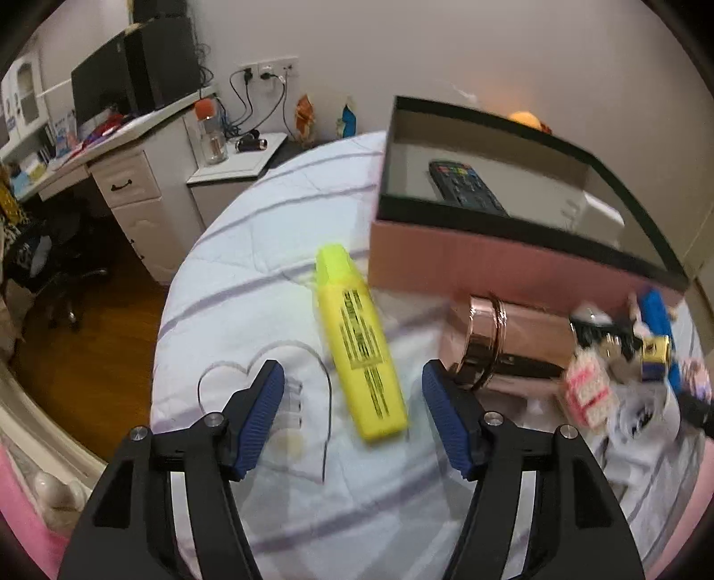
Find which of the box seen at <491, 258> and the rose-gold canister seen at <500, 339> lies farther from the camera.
The box is farther.
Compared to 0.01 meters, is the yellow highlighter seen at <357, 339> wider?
yes
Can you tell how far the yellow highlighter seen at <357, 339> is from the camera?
Looks like 0.12 meters.
